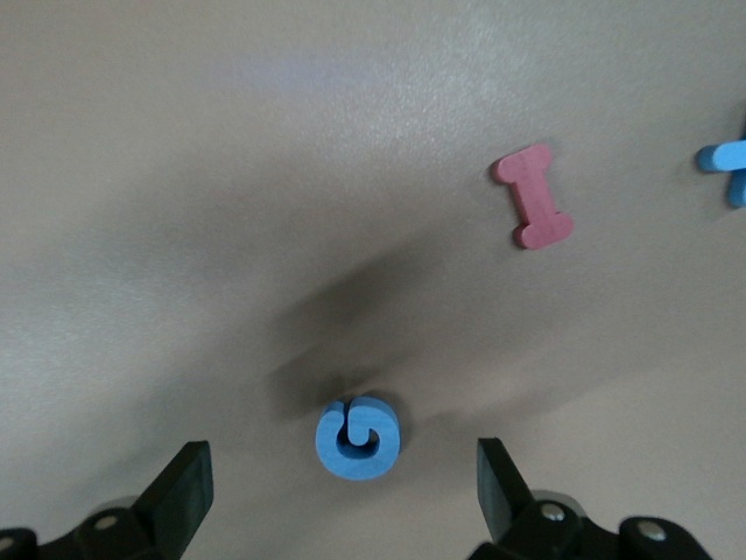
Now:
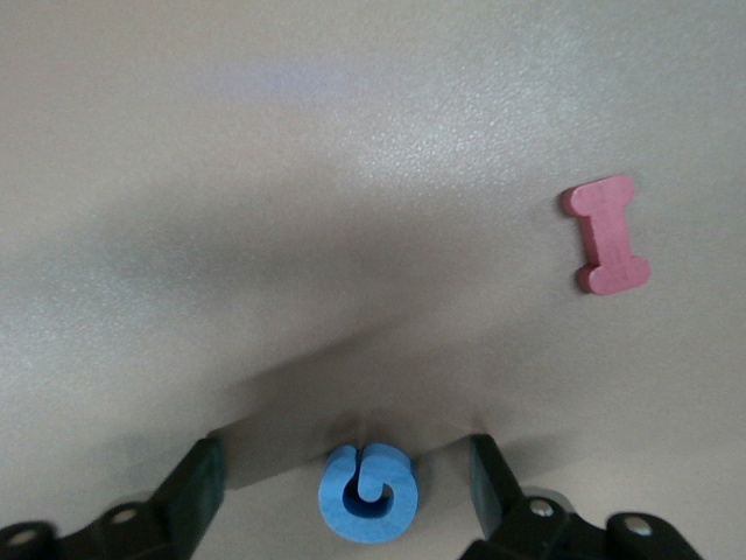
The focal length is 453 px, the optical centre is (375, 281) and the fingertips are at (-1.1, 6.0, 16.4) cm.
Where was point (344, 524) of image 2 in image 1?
[340, 466]
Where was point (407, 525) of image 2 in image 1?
[393, 462]
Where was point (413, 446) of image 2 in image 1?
[393, 395]
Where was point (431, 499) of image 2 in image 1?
[413, 438]
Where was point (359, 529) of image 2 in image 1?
[353, 468]
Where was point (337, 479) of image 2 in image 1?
[330, 429]
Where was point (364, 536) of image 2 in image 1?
[358, 474]
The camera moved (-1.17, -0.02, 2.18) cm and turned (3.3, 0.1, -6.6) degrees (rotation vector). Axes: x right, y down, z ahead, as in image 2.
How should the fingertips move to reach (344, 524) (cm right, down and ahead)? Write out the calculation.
Match in image 1: (340, 466)
Lens distortion: small
Without the rotation = (340, 466) rotated by (-3.3, -0.1, 6.6) degrees = (315, 492)
Disparity in y = 492 − 524 = -32 px
Pixels from centre = 492 − 281 = 211 px
Depth = (focal length × move down − pixels from centre × move ahead) / disparity = (453 × (-0.02) − 211 × 2.18) / (-32) = (-9.06 − 459.98) / (-32) = -469.04 / (-32) = 14.7 cm
Right of the camera = (x − centre x) × depth / focal length = (344 − 375) × 14.7 / 453 = -1.0 cm
Down from the camera = (y − centre y) × depth / focal length = (524 − 281) × 14.7 / 453 = 7.9 cm
From the fingertips = (right, down, depth) − fingertips = (-1.0, 7.9, 14.7) − (-1.1, 6.0, 16.4) = (0.1, 1.9, -1.7) cm
Would closing now pinch that exact spot? maybe
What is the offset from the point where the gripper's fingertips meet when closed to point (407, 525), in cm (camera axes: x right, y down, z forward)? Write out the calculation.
Match in image 1: (393, 462)
Lens distortion: small
Without the rotation = (393, 462) rotated by (-3.3, -0.1, 6.6) degrees = (370, 494)
Disparity in x = 370 − 407 = -37 px
Pixels from centre = 370 − 375 = -5 px
Depth = (focal length × move right − pixels from centre × move ahead) / disparity = (453 × (-1.17) − (-5) × 2.18) / (-37) = (-530.01 − (-10.9)) / (-37) = -519.11 / (-37) = 14.0 cm
Right of the camera = (x − centre x) × depth / focal length = (407 − 375) × 14.0 / 453 = 1.0 cm
Down from the camera = (y − centre y) × depth / focal length = (525 − 281) × 14.0 / 453 = 7.5 cm
From the fingertips = (right, down, depth) − fingertips = (1.0, 7.5, 14.0) − (-1.1, 6.0, 16.4) = (2.1, 1.5, -2.4) cm
Would closing now pinch that exact spot? maybe
